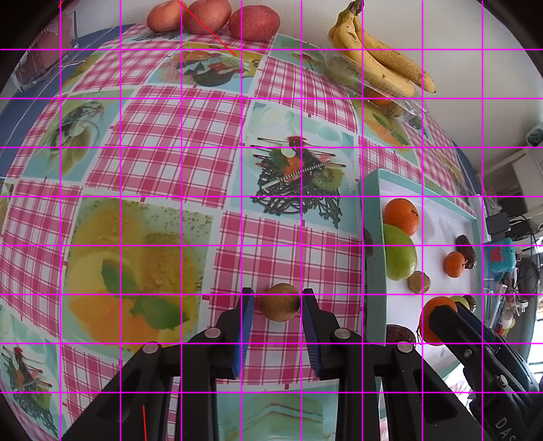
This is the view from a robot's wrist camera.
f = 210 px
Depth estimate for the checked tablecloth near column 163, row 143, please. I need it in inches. 5.4 in
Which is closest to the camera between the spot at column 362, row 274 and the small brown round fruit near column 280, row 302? the small brown round fruit near column 280, row 302
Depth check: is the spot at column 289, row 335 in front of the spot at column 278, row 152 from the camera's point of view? yes
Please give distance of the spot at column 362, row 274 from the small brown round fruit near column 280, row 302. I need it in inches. 3.5 in
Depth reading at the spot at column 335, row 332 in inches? 3.0 in
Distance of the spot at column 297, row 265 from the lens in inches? 6.0 in
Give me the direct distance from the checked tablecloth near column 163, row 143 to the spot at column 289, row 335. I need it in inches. 7.0 in
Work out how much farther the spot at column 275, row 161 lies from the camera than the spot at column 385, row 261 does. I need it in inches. 1.0 in
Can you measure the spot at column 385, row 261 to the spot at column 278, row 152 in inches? 4.9 in
